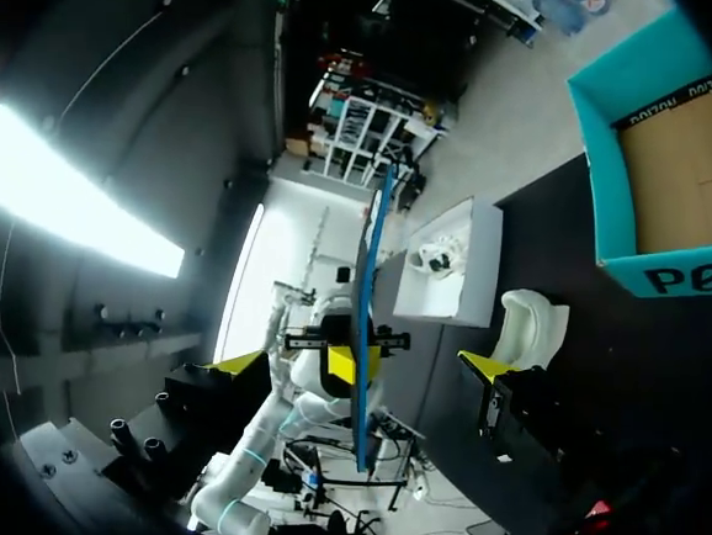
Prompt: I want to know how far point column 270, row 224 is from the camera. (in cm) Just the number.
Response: 498.5

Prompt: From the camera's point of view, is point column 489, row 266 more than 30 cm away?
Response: yes

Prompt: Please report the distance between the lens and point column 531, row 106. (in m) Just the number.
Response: 1.419

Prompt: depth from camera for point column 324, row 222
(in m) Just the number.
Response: 4.993

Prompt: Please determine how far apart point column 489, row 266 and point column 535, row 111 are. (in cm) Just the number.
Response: 181.2

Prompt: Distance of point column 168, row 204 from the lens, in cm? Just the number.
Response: 292.5

